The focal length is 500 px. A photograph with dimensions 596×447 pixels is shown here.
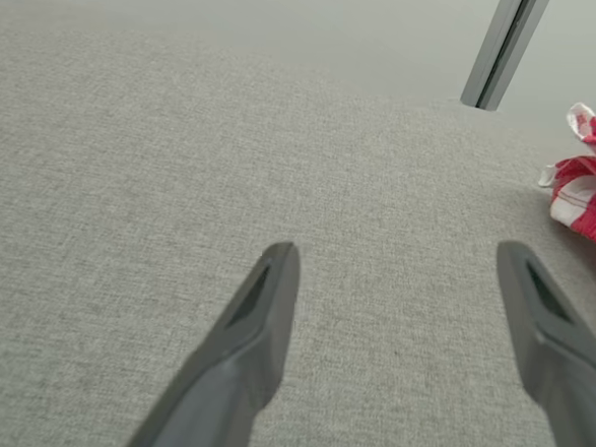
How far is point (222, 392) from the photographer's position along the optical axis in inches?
2.93

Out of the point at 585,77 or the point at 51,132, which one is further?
the point at 585,77

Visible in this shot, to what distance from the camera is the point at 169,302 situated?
0.665 ft

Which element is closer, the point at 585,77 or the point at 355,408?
the point at 355,408

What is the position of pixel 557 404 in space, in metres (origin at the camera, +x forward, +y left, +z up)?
(0.067, -0.038, -0.027)

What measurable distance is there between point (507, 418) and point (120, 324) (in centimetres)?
14.8

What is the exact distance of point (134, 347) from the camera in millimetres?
187

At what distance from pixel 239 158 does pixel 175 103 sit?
0.068 meters

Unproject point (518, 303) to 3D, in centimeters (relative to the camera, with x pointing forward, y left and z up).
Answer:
(8.3, -3.9, -1.4)

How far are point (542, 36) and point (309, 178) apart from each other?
60.8 cm

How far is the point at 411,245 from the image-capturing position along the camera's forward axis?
9.68 inches

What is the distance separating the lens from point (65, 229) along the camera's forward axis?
0.225 m

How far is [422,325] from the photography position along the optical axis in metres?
0.208

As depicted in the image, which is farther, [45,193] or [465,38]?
[465,38]

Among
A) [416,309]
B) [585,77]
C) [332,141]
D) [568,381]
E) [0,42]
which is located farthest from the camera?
[585,77]

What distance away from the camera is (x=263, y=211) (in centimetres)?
25.0

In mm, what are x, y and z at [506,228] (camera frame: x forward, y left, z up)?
(269, -119, -3)

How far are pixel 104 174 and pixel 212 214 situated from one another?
5.5 cm

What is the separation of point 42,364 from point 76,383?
0.54 inches

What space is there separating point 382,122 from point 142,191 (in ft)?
0.584

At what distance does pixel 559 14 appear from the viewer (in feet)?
2.196

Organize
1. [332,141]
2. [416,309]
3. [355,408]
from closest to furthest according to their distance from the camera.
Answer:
[355,408], [416,309], [332,141]

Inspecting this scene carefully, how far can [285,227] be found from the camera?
244 millimetres
